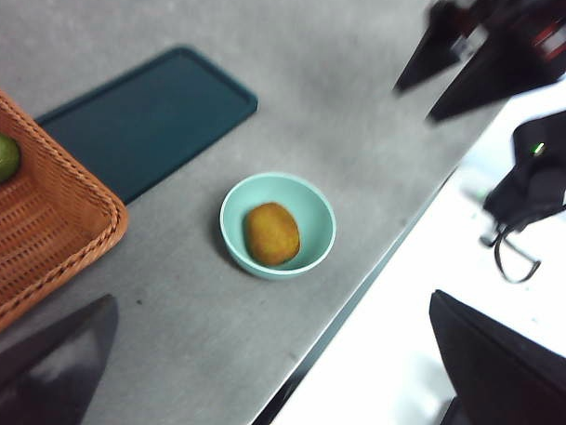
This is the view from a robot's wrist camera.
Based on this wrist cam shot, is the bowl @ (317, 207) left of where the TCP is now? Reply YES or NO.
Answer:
NO.
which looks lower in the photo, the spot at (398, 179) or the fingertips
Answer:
The fingertips.
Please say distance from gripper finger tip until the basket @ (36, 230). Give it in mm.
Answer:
384 mm.
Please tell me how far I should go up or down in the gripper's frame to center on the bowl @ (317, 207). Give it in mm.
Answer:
Down 98 mm.
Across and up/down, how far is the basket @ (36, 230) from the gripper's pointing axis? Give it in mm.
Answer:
Left 239 mm, down 103 mm.
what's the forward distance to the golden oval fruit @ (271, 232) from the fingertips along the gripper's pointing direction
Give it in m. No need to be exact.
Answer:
0.30 m.
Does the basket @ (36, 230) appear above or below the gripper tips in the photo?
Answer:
Above.
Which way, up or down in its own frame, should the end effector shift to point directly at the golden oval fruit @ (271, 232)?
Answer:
Down.
